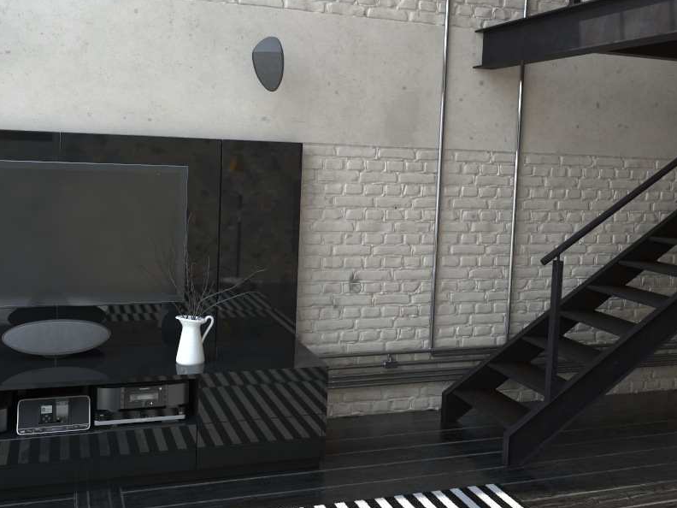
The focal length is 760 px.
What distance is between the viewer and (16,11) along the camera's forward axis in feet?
12.8

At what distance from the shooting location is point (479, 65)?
15.7 feet

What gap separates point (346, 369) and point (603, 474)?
1.58 m

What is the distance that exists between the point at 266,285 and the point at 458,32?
6.63ft

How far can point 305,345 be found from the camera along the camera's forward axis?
186 inches

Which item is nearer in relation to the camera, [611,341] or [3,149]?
[3,149]

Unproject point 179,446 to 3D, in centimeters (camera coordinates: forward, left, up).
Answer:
(382, 79, -95)

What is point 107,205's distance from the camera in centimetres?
404

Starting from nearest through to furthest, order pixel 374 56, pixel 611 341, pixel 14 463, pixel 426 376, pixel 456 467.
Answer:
pixel 14 463
pixel 456 467
pixel 374 56
pixel 426 376
pixel 611 341

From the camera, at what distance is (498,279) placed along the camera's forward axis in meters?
5.15

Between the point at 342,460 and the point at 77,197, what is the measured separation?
6.62ft

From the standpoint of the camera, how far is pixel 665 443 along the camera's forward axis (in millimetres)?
4705

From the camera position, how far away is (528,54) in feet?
14.4

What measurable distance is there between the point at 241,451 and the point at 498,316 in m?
2.10

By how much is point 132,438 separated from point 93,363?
0.44 metres

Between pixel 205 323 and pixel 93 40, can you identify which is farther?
pixel 205 323

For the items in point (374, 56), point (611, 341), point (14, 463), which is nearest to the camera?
point (14, 463)

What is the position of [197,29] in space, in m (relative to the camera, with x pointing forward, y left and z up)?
(4.22, 0.80, 1.28)

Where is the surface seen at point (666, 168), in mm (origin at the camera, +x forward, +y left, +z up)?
(4348, -1880, 489)

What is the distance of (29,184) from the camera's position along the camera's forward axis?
12.8 feet

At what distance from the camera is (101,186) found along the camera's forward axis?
4.02 m

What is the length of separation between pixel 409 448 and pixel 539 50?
7.89ft

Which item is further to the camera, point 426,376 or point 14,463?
point 426,376
